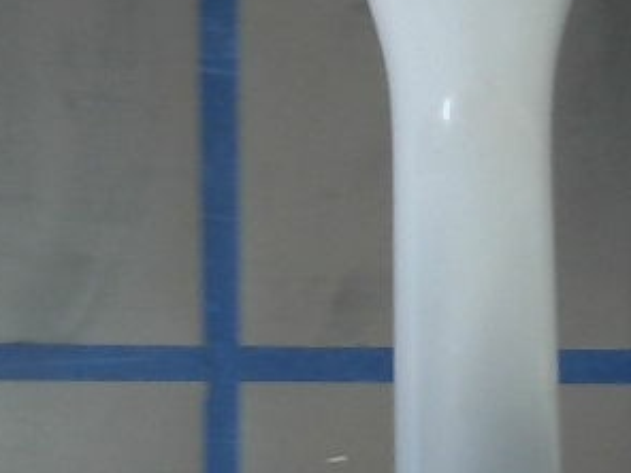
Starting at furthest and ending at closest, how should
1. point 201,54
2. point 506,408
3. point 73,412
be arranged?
point 73,412
point 201,54
point 506,408

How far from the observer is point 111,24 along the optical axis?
0.25 meters

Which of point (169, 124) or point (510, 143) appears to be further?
point (169, 124)

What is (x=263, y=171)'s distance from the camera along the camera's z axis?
25.6cm

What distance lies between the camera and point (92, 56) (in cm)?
24.9

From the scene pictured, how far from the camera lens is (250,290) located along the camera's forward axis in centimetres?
26.3

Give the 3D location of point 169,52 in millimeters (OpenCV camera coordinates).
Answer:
(-36, -46, 249)

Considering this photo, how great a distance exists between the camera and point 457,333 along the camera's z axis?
5.21 inches

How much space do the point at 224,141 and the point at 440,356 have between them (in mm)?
133

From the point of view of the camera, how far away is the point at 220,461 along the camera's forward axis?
274 millimetres

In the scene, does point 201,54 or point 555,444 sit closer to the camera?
point 555,444

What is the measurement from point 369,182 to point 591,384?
0.08 metres

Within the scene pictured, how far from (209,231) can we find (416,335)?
0.13 meters

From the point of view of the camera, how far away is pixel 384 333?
0.872ft

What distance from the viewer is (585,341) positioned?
267 mm

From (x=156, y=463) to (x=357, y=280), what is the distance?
0.07 meters

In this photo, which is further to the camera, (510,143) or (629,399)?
(629,399)

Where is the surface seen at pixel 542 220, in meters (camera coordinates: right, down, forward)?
(0.032, -0.002, 0.135)

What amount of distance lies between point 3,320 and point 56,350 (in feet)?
0.05

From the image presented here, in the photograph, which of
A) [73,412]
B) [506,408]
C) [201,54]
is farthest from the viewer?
[73,412]

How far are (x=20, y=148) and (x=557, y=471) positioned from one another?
0.17 meters

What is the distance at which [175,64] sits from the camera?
25.0cm

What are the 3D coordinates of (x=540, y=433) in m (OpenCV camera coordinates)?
(0.031, 0.027, 0.133)
